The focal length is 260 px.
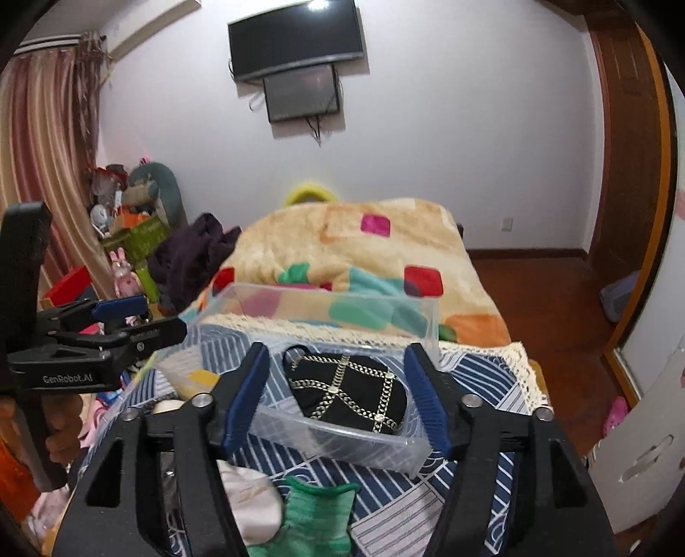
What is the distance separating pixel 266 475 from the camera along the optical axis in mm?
170

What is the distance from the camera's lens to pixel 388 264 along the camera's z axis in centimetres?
58.6

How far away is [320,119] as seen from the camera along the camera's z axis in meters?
1.237

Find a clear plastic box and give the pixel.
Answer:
(430,326)

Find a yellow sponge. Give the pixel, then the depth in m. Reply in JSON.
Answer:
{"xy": [201, 377], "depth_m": 0.244}

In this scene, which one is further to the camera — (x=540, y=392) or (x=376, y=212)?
(x=376, y=212)

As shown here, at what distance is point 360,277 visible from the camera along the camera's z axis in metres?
0.532

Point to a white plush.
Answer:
[251, 497]

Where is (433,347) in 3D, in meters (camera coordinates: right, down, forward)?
(0.080, 0.050, 0.200)

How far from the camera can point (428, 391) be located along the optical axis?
0.269ft

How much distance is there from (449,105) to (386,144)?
445mm

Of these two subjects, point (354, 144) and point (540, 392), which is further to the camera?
point (354, 144)

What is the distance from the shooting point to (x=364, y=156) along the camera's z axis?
133.5 centimetres

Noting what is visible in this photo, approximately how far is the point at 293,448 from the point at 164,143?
190.4 cm

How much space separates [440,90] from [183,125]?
1.543m

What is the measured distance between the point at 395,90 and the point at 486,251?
1.153 metres

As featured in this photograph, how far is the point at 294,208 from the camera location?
826 mm

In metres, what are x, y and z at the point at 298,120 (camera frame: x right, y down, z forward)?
(-0.200, -0.902, 1.247)

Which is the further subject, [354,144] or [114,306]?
[354,144]

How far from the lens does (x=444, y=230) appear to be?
0.716 meters
